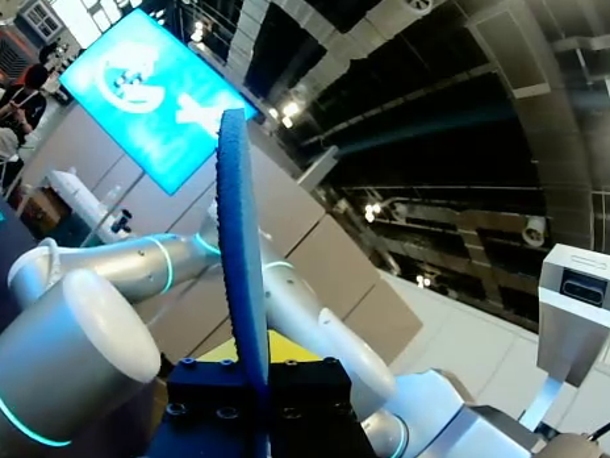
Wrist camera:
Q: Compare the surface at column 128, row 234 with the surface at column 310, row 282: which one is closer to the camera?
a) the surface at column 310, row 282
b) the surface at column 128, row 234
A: b
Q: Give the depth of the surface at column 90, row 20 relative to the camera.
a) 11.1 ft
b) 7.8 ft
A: a
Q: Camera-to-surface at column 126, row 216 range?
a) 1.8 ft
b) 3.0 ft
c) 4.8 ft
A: c
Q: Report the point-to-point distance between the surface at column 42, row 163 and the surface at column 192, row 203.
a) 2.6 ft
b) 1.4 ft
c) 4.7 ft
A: c
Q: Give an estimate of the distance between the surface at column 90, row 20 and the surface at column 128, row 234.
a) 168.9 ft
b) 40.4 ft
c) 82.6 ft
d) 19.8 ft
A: d
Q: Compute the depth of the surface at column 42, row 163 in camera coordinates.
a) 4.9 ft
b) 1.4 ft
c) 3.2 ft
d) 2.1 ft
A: a
